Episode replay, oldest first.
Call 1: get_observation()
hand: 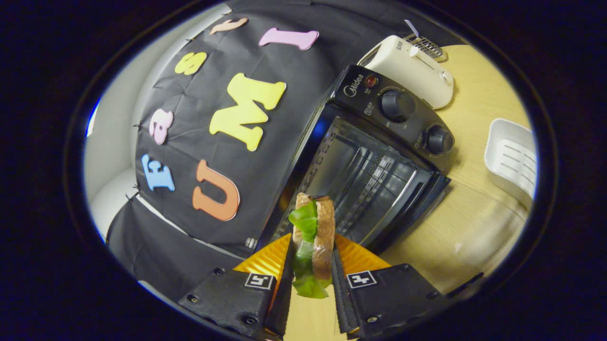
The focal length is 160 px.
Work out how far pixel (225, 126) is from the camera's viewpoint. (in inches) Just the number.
22.4

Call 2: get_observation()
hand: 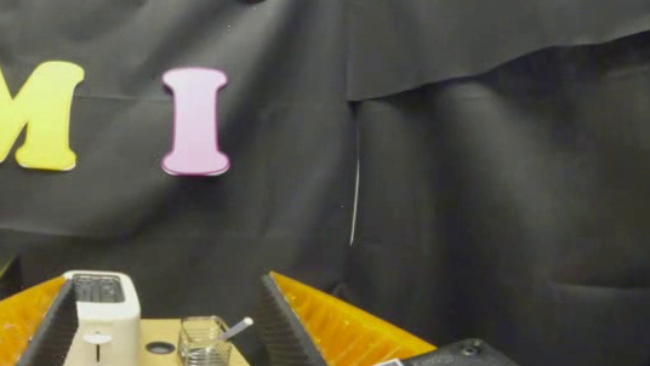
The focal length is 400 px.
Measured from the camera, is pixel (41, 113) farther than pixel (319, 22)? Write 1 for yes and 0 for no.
0

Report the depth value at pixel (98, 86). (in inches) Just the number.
29.9

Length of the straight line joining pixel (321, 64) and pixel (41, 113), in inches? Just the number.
30.5

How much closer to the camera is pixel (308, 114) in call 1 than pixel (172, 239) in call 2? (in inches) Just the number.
12.9

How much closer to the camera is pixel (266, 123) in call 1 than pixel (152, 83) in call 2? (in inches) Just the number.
10.7

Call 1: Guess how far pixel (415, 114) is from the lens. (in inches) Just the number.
4.3

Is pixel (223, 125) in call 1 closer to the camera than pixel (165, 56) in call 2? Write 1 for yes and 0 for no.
1

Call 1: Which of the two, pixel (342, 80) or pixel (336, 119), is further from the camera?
pixel (336, 119)

